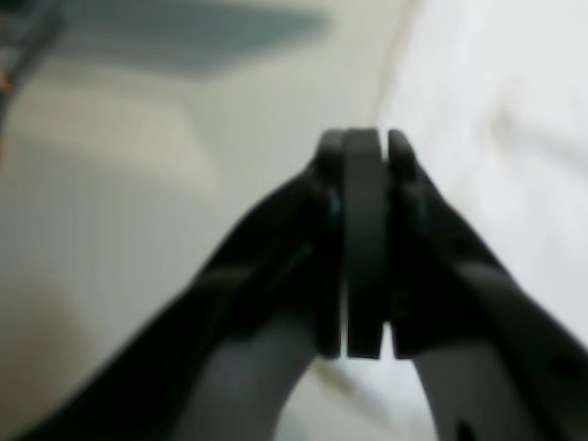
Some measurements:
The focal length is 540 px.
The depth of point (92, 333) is 0.326 meters.
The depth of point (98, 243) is 0.362 meters.
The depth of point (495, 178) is 0.266 meters.
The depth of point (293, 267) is 0.087 meters.
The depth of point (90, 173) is 0.403 meters.
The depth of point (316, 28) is 0.386 meters.
